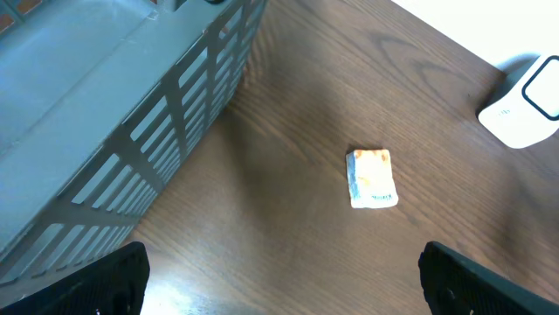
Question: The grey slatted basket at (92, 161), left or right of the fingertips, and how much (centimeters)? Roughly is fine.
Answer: 8 cm left.

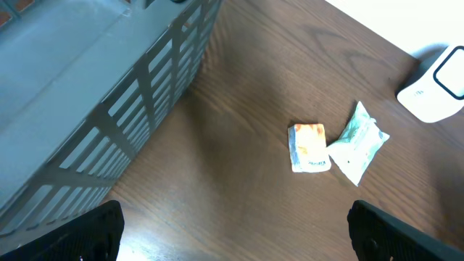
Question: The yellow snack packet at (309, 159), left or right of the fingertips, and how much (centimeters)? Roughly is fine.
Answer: 12 cm right.

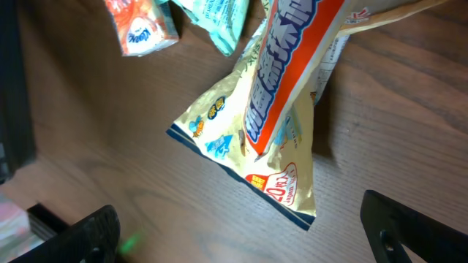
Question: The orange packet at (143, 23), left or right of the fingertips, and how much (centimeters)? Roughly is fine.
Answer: 7 cm left.

